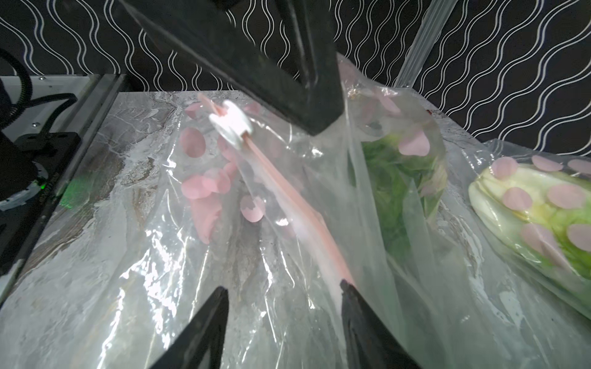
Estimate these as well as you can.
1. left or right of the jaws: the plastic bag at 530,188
Right!
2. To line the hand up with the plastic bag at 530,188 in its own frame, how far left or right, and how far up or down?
Right: 278 millimeters, down: 26 millimeters.
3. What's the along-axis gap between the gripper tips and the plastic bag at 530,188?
About 148 millimeters.
